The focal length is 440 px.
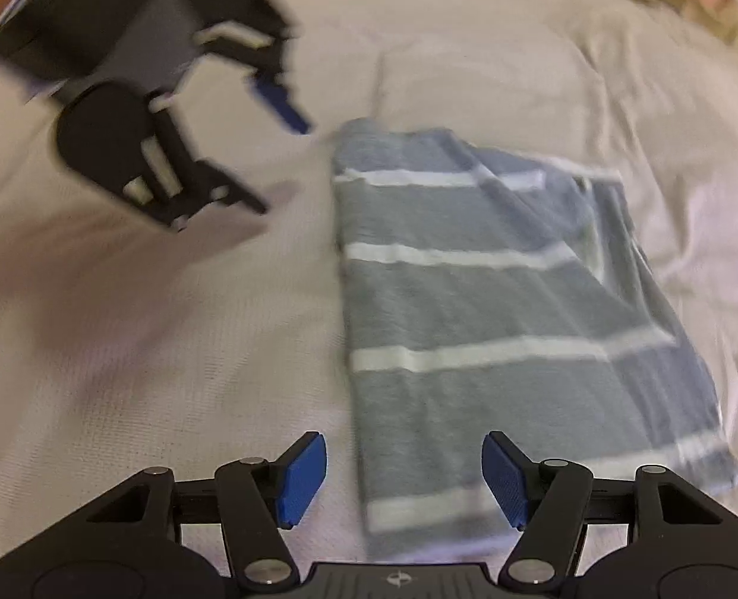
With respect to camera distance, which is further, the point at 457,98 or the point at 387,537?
the point at 457,98

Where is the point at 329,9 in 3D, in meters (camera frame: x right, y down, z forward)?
(-0.056, -0.361, 0.465)

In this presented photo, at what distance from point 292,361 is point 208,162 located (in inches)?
4.68

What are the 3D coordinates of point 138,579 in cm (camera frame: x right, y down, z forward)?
(-3.4, 3.9, 4.8)

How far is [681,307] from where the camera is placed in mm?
275

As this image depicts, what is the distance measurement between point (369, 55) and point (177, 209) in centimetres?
28.6

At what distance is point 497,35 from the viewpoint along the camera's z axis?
0.506m

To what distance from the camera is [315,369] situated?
190 mm

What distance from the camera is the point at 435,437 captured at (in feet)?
0.584

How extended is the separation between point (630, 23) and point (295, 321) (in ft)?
2.600

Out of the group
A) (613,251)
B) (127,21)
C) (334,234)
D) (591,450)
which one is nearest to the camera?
(127,21)

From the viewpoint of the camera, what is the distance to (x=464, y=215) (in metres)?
0.281

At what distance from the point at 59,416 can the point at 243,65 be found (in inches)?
7.69

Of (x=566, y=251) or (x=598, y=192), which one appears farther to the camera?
(x=598, y=192)

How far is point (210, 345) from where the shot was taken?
187 millimetres

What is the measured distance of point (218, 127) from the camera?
29.5 cm

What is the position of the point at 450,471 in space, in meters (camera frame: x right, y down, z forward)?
(0.033, 0.070, 0.169)

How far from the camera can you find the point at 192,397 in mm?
171

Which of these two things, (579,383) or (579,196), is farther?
(579,196)

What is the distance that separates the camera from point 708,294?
29.4 cm

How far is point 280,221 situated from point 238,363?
9.4 centimetres

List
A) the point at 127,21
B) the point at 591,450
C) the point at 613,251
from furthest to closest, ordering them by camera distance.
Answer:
the point at 613,251 → the point at 591,450 → the point at 127,21

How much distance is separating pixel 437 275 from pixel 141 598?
0.703 feet
